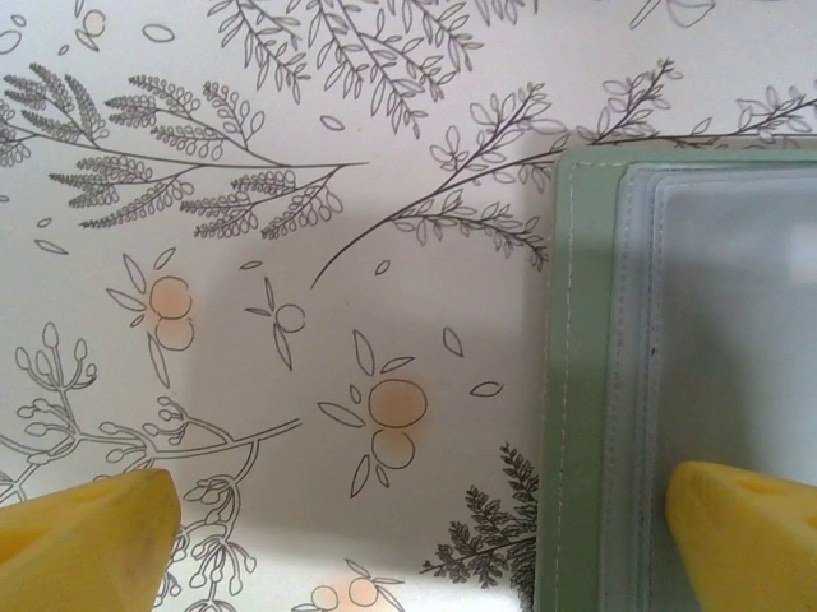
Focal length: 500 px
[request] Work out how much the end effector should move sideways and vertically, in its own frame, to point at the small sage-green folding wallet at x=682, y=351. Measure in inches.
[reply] Right 2.0 in and up 0.9 in
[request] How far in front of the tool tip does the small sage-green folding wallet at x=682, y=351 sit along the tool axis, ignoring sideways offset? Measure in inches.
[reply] 0.6 in
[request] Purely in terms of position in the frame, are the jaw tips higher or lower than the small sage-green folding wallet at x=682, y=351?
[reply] Lower
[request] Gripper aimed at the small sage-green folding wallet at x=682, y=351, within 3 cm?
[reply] Nope
